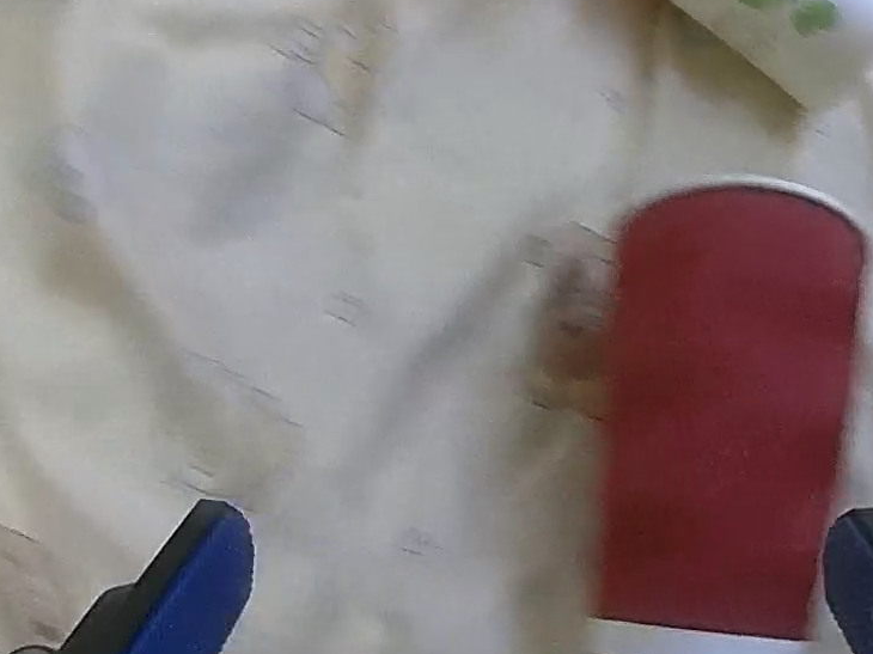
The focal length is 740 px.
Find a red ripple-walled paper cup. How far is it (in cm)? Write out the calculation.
Location: (740, 279)
Edge pixels: (608, 411), (844, 436)
Size in the image = sqrt((844 - 608)**2 + (436 - 411)**2) = 237 px
Actual size ~ 6.5 cm
Depth = focal length * actual size / size in the image = 740 * 6.5 / 237 = 20.3 cm
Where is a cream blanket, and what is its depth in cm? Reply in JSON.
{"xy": [275, 127], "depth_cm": 23.5}
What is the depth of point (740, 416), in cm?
18.2
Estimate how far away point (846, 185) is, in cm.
29.8
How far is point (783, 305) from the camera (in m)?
0.186
